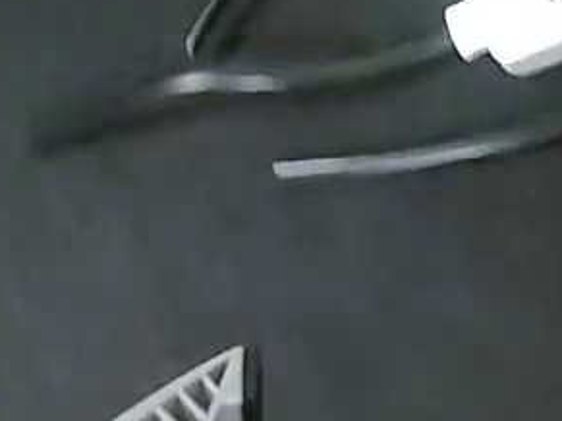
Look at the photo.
I need the actual distance from the spot at pixel column 373, row 240 to the spot at pixel column 427, row 364, not the on-screen one. Answer in millimeters. A rough figure will do. Reply in plain English. Just about 32 mm.
I need the actual distance from the spot at pixel column 47, row 93 to the spot at pixel column 246, row 124, not the on-screen one. Answer in millimeters. A rough figure will do. Reply in plain English. Just about 63 mm.
I need the actual distance from the spot at pixel column 159, row 20 to the spot at pixel column 47, row 6, not the on-screen one. Answer in millimeters. A rough figure will do. Reply in plain English. Just about 37 mm.
The spot at pixel column 47, row 93 or the spot at pixel column 427, row 364: which one is farther away from the camera? Reply in plain English. The spot at pixel column 47, row 93, I'd say.
